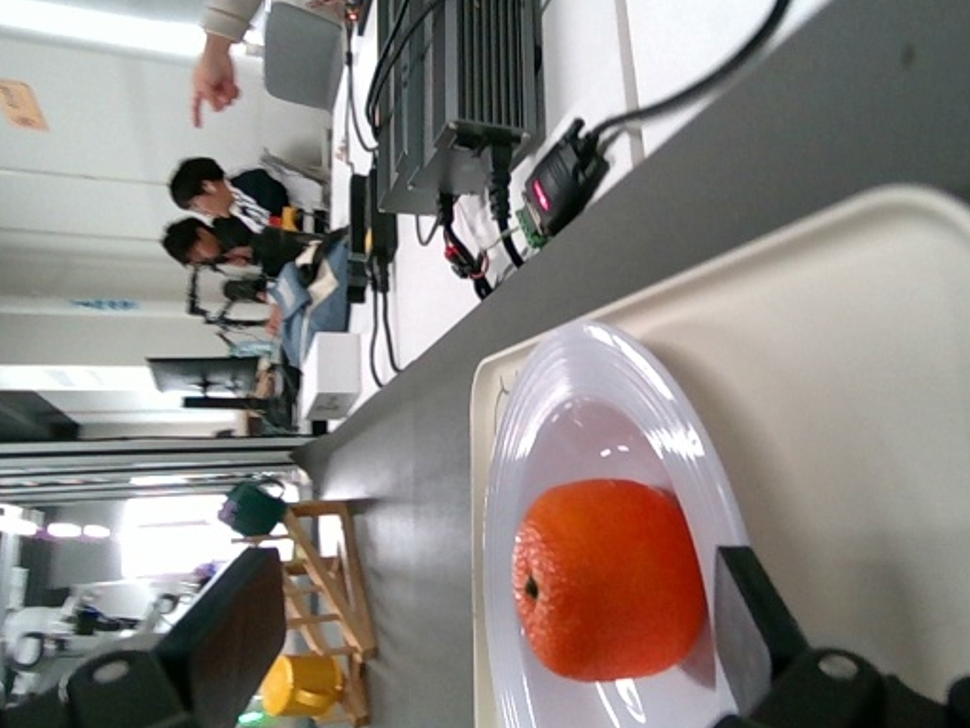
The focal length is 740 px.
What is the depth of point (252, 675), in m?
0.14
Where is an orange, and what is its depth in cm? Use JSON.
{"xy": [609, 584], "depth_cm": 23.4}
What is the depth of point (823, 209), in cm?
21.2
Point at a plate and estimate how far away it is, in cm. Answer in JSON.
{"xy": [561, 402], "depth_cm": 35.6}
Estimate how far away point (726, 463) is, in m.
0.25
